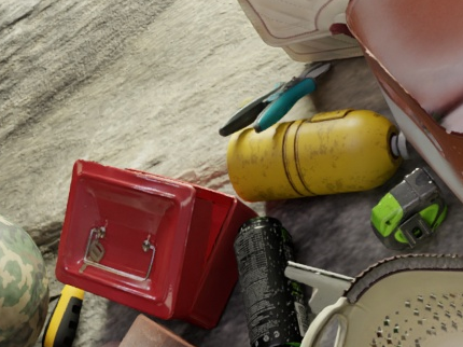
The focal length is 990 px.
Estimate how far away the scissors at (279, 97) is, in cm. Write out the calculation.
Edge pixels: (219, 134), (332, 66)
Actual size across the line of sight ≈ 12.0 cm
Apparent size = √((332 − 219)² + (134 − 66)²) = 132 px
Depth = focal length × actual size / apparent size = 990 × 12.0 / 132 = 90.0 cm
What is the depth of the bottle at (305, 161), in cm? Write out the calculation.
Edge pixels: (227, 164), (405, 145)
Actual size across the line of sight ≈ 15.9 cm
Apparent size = √((405 − 227)² + (164 − 145)²) = 179 px
Depth = focal length × actual size / apparent size = 990 × 15.9 / 179 = 87.9 cm
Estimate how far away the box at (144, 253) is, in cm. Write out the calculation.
Edge pixels: (62, 224), (238, 272)
Actual size across the line of sight ≈ 17.2 cm
Apparent size = √((238 − 62)² + (272 − 224)²) = 182 px
Depth = focal length × actual size / apparent size = 990 × 17.2 / 182 = 93.6 cm
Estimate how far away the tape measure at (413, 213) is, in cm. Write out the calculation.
Edge pixels: (380, 240), (439, 186)
Actual size across the line of sight ≈ 6.6 cm
Apparent size = √((439 − 380)² + (240 − 186)²) = 80 px
Depth = focal length × actual size / apparent size = 990 × 6.6 / 80 = 81.7 cm
